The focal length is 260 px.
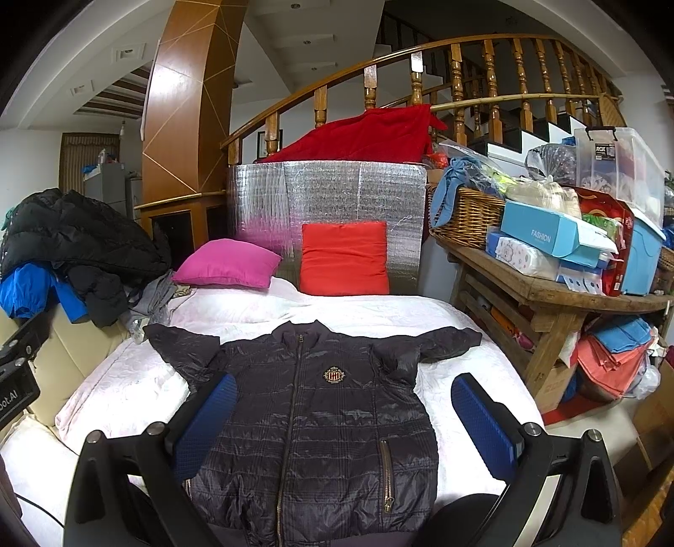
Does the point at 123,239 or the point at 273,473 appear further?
the point at 123,239

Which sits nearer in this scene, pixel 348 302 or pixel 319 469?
pixel 319 469

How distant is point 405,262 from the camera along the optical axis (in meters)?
1.266

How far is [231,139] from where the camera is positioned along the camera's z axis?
42.66 inches

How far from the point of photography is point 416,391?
0.533 metres

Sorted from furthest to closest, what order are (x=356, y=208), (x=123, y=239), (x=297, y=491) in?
(x=356, y=208) > (x=123, y=239) > (x=297, y=491)

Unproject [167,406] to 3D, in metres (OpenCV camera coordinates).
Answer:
(-0.375, 0.245, 0.442)

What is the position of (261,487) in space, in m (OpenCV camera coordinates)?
(-0.117, 0.291, 0.300)

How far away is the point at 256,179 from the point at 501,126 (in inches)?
55.71

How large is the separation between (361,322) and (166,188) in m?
1.056

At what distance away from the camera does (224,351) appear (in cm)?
61.9

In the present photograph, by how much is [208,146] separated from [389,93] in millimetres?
3789

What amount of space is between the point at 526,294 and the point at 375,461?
1.601ft

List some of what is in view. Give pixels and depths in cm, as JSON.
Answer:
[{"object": "dark quilted jacket", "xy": [320, 425], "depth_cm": 42.7}, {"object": "red cushion", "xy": [343, 259], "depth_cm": 113.3}, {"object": "cluttered wooden table", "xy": [548, 290], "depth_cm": 47.2}, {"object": "white bed cover", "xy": [127, 391], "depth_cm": 45.4}, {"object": "pink cushion", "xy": [228, 263], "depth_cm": 86.3}, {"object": "silver foil panel", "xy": [329, 189], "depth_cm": 116.2}]

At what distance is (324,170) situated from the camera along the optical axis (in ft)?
3.663

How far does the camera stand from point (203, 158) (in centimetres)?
95.6

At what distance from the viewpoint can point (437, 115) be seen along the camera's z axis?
1.140m

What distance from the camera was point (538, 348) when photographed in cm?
60.7
